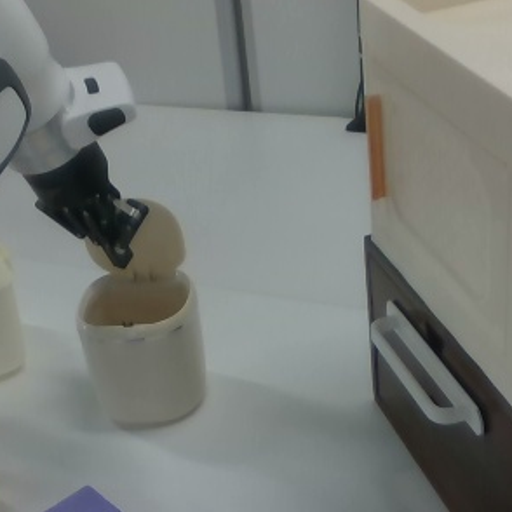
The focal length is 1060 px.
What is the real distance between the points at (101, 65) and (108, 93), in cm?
4.3
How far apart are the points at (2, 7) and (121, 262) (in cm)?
32.4
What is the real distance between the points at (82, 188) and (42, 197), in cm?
4.1
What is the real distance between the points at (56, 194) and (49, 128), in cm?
8.1
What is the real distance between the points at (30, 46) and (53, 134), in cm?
8.2
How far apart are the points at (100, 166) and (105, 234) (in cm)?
8.4
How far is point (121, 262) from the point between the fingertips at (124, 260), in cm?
1.7
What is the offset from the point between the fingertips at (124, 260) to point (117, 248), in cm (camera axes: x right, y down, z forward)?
-0.4, -1.0, -3.3
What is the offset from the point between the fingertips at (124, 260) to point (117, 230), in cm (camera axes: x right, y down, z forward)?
-0.3, -2.6, -4.7
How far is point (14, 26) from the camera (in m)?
0.83
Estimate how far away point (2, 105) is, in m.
0.81
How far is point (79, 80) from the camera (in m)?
0.92
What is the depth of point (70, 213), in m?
1.01
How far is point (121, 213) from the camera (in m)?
1.00
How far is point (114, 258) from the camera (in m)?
1.08
